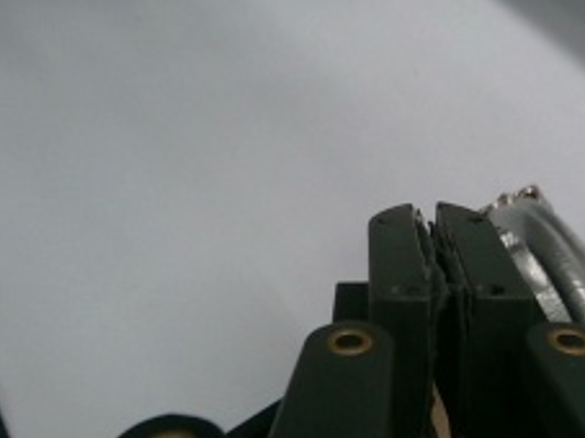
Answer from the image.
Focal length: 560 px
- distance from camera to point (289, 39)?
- 22.9 cm
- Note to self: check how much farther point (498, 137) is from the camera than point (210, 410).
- 4.2 cm
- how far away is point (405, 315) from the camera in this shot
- 7.8 cm
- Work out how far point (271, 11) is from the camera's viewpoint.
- 24.0 cm
